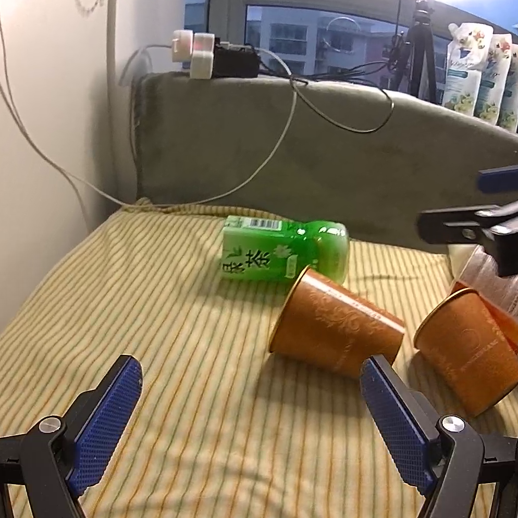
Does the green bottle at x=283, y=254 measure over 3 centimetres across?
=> Yes
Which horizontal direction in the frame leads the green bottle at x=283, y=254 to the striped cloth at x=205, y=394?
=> left
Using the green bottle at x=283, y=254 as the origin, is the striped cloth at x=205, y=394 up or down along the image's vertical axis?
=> down
